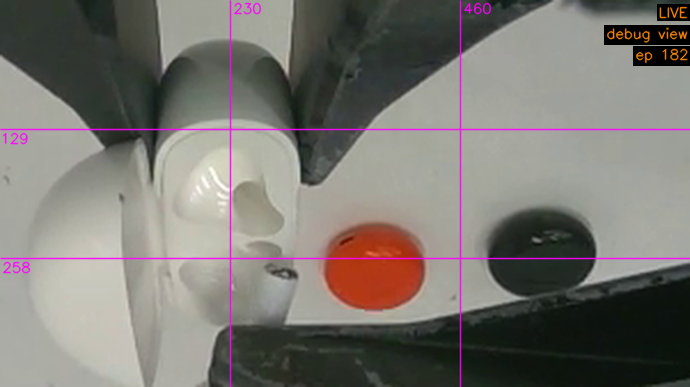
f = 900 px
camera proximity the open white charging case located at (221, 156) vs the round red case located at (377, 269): The open white charging case.
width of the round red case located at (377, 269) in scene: 5 cm.
